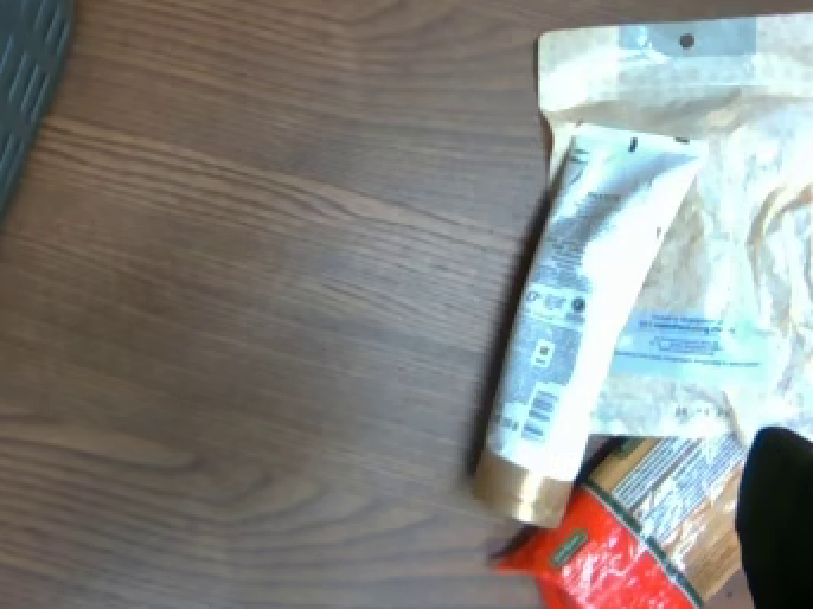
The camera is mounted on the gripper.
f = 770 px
Projected onto the approach axis, the distance from the fingertips to the white tube located at <631, 169> comes to 0.304m.
Measured sideways from the fingers, the position of the white tube located at <631, 169> is 0.162m to the right.
